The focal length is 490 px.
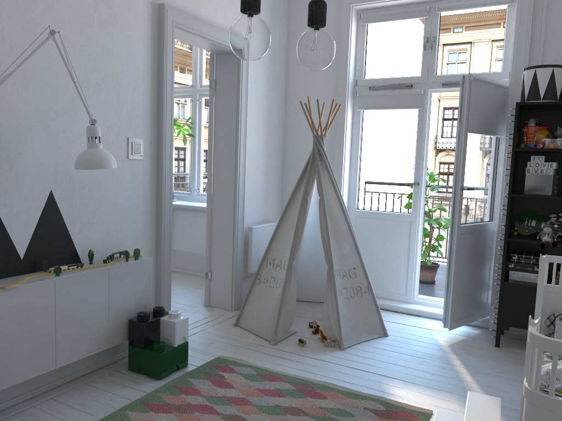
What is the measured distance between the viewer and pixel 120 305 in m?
2.72

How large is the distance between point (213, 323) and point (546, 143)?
8.63 feet

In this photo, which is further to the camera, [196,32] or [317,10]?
[196,32]

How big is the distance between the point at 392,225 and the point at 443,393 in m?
1.80

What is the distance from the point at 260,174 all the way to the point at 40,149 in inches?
81.8

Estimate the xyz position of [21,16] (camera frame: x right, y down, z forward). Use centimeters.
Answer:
(-121, -92, 227)

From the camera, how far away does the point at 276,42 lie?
14.0ft

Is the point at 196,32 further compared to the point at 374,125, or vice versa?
the point at 374,125

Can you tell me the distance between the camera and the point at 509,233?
3.40m

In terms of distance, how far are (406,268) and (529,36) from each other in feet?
6.57

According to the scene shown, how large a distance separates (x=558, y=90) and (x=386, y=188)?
4.93 ft

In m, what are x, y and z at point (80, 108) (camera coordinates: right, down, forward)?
(-1.07, -0.56, 2.59)

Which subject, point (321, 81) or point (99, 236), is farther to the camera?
point (321, 81)

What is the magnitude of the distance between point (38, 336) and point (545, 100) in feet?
10.7

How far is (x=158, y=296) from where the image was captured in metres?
3.20

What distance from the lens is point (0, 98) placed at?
2.22m

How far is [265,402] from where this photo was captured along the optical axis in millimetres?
2467

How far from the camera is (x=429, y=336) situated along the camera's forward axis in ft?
11.7

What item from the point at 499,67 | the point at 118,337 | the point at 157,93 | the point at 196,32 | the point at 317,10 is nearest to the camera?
the point at 317,10

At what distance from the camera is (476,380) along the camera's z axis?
284 centimetres

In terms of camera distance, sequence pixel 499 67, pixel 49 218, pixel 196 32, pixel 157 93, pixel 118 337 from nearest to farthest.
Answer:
pixel 49 218, pixel 118 337, pixel 157 93, pixel 196 32, pixel 499 67

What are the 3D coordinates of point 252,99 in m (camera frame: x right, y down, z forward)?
(-0.24, -0.95, 4.02)

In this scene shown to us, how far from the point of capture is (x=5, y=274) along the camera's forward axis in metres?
2.30
